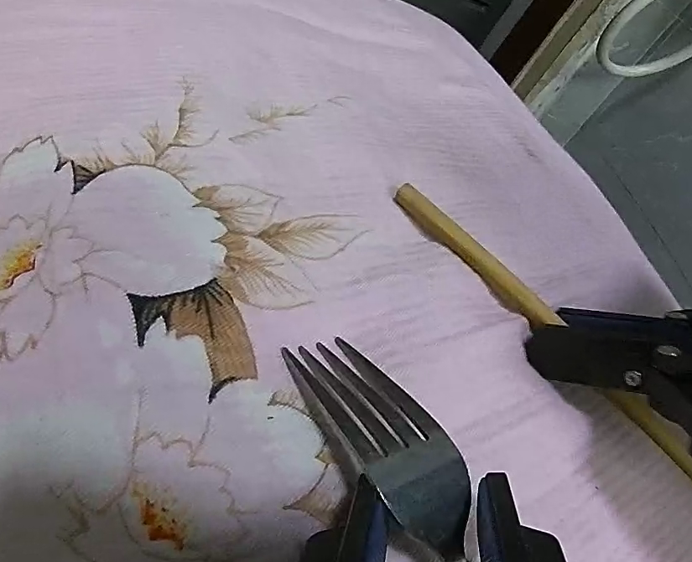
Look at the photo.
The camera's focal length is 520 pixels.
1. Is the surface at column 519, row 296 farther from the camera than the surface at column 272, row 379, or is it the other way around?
surface at column 519, row 296
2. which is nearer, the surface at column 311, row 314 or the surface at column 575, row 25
surface at column 311, row 314
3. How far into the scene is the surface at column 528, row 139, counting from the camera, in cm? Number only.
26.7
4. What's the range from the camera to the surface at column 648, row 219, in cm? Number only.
73.9
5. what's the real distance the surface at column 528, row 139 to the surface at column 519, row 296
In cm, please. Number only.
13.2
